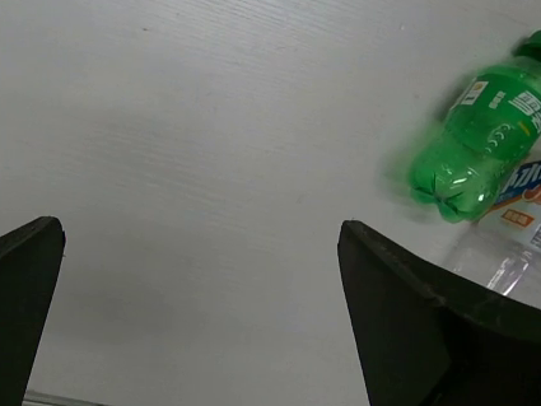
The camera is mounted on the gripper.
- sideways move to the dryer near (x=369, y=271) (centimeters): Not found
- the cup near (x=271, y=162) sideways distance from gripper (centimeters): Not in frame
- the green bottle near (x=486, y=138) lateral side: right
